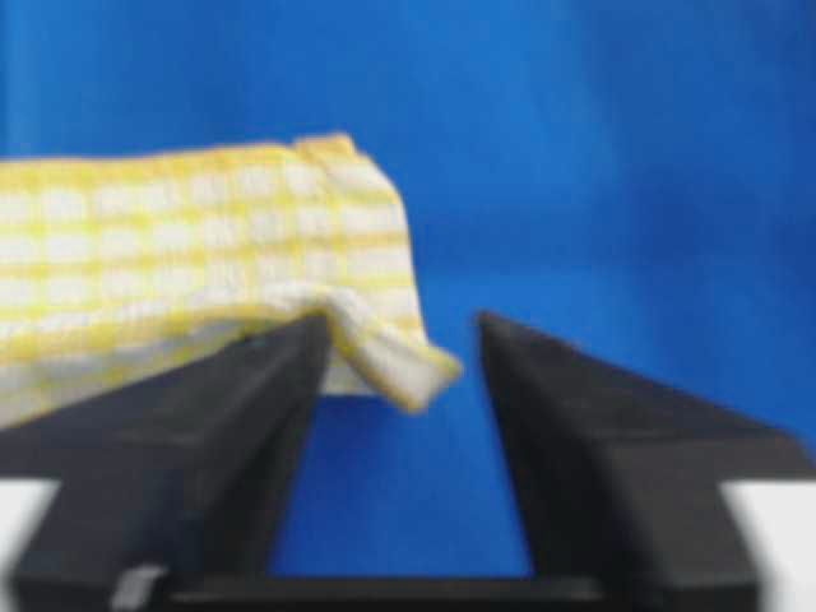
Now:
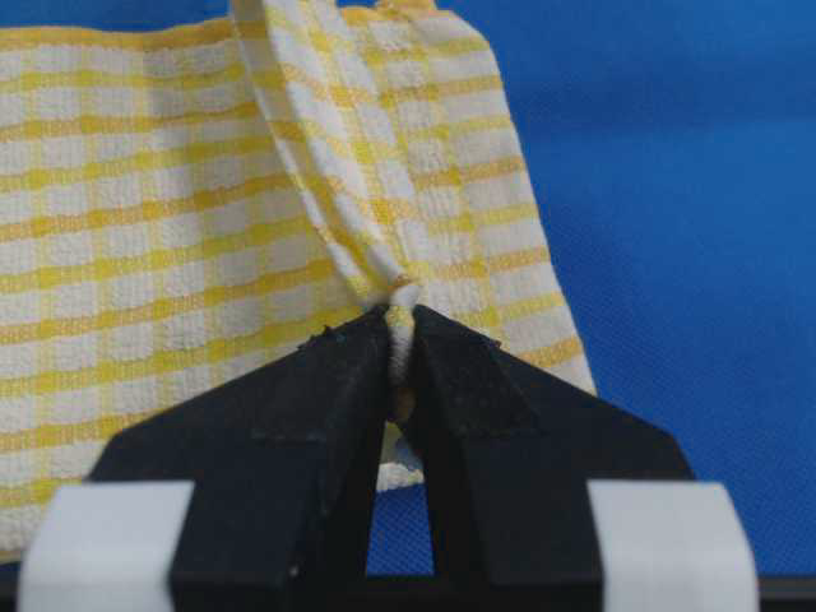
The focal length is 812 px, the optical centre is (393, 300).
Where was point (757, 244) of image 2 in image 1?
hidden
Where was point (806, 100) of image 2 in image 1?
[597, 249]
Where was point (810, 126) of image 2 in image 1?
[598, 276]
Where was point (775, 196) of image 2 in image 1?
hidden
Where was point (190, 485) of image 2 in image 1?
on the gripper
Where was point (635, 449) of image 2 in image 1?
on the gripper
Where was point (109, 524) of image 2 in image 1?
on the gripper
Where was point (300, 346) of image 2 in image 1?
on the gripper
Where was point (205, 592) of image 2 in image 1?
on the gripper
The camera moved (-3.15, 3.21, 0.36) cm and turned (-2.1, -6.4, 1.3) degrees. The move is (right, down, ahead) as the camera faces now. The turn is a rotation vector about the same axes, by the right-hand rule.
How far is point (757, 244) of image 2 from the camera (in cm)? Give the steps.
In image 1: hidden, so can't triangulate
Depth ≈ 22.0 cm
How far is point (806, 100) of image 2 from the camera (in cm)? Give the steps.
In image 1: (597, 249)
Lens distortion: small
With the camera's turn undone = (597, 249) rotated by (2.1, 6.4, -1.3) degrees = (696, 211)
Disparity in y = 211 - 100 = 111 px
Pixels from centre = 211 - 300 = -89 px
Depth = (focal length × move down - pixels from centre × move ahead) / disparity = (812 × 3.21 - (-89) × 0.36) / 111 = (2606.52 - (-32.04)) / 111 = 2638.56 / 111 = 23.8 cm
